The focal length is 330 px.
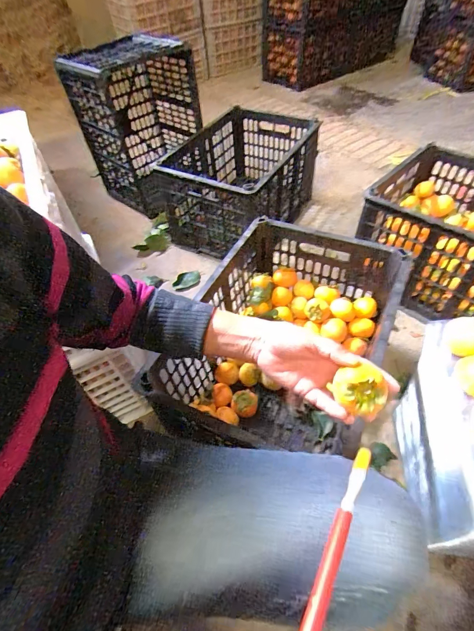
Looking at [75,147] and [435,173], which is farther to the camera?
[75,147]

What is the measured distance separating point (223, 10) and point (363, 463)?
2524 mm

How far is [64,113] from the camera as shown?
2032mm

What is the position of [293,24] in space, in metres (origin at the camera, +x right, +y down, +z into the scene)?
(0.306, -1.588, 1.804)

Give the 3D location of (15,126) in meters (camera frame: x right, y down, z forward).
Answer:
(-0.386, -0.329, 0.576)

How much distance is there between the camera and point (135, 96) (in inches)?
48.80

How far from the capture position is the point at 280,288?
0.807m

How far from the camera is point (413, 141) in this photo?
142.8 cm

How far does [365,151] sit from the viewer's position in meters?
1.463

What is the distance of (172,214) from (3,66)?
1822 mm

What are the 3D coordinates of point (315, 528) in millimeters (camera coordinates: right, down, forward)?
(74, 200, 311)

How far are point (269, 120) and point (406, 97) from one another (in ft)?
3.793

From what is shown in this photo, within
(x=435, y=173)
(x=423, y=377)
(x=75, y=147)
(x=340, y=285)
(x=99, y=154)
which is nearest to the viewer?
(x=423, y=377)

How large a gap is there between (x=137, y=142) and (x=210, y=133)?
1.222ft

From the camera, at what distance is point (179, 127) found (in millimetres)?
1305

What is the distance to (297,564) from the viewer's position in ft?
0.999

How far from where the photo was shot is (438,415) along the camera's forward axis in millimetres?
527

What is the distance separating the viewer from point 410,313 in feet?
2.967

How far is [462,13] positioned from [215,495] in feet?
7.861

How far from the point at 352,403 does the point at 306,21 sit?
87.25 inches

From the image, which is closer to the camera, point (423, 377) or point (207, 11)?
point (423, 377)

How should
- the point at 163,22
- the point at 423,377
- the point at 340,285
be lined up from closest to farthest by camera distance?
1. the point at 423,377
2. the point at 340,285
3. the point at 163,22

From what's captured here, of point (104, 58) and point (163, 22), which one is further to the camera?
point (163, 22)
